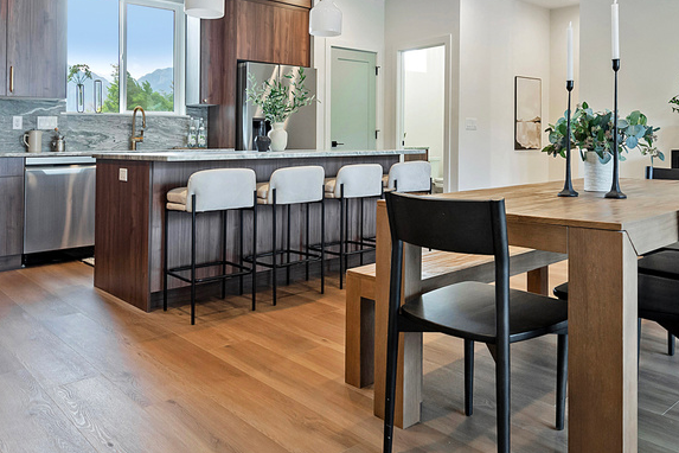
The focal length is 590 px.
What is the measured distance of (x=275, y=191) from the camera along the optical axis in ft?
11.8

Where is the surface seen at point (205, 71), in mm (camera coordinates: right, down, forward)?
(-1373, -1609, 6026)

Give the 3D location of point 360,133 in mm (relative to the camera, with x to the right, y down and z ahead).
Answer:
(266, -1132, 6993)

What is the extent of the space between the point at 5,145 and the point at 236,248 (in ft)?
9.00

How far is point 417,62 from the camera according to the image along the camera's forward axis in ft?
28.7

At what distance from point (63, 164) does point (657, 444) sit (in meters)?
4.59

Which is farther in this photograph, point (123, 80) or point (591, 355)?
point (123, 80)

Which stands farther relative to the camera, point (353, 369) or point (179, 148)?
point (179, 148)

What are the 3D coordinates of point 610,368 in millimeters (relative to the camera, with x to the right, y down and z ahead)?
(660, 339, 1431)

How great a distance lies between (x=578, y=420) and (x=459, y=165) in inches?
199

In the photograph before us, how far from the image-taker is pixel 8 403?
227 cm

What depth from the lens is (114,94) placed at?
566cm

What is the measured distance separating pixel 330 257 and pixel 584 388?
293 cm

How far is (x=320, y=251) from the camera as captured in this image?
419cm

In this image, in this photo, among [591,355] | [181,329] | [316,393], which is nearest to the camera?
[591,355]

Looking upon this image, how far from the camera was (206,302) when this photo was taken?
3.67m

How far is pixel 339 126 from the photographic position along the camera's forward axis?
6767 mm

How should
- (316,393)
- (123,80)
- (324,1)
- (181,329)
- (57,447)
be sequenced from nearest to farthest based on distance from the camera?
(57,447) < (316,393) < (181,329) < (324,1) < (123,80)

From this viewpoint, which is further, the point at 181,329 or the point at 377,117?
the point at 377,117

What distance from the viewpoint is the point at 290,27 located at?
6258 mm

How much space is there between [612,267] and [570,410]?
39 cm

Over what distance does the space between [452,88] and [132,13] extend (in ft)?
11.1

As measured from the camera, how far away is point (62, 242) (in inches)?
194
